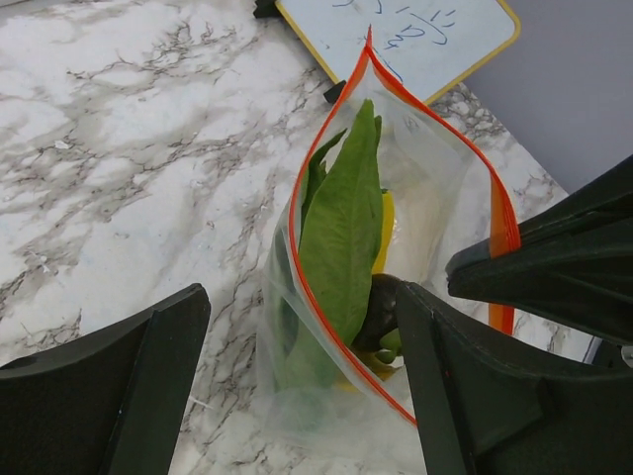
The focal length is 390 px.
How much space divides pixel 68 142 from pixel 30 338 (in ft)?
0.583

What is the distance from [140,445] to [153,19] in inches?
19.09

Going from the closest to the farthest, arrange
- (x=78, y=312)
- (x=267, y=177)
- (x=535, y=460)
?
(x=535, y=460), (x=78, y=312), (x=267, y=177)

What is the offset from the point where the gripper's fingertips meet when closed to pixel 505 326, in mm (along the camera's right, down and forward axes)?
(92, 20, 27)

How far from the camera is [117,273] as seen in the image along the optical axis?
332 mm

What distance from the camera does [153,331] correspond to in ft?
0.322

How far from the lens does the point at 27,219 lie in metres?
0.322

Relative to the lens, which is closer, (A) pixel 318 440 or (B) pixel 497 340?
(B) pixel 497 340

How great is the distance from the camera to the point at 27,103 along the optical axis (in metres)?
0.355

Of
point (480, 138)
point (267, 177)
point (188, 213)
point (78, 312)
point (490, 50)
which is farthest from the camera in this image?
point (480, 138)

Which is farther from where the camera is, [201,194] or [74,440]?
[201,194]

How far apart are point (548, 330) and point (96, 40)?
0.619 metres

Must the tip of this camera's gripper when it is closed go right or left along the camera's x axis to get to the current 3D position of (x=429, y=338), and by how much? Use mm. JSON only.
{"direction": "right", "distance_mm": 37}

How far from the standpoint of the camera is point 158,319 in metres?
0.103

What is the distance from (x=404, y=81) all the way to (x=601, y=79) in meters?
0.280

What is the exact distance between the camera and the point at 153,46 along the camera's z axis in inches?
16.77

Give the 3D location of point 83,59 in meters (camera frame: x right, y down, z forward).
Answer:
(-0.241, -0.186, 0.390)

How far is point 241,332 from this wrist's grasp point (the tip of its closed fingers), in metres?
0.221

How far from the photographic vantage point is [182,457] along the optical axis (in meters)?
0.301

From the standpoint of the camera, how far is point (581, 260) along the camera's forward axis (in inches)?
5.34

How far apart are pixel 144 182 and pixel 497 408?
0.371 meters

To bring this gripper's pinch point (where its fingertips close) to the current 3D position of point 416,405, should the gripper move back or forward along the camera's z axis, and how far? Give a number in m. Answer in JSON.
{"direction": "back", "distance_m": 0.029}

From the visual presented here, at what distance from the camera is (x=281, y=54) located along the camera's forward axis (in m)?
0.488

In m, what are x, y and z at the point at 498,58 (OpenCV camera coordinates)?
(0.268, -0.275, 0.575)

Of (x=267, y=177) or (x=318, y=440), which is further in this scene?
(x=267, y=177)

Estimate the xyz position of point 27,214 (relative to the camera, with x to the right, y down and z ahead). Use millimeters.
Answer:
(-247, -24, 323)

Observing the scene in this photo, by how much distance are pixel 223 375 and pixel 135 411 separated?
0.849ft
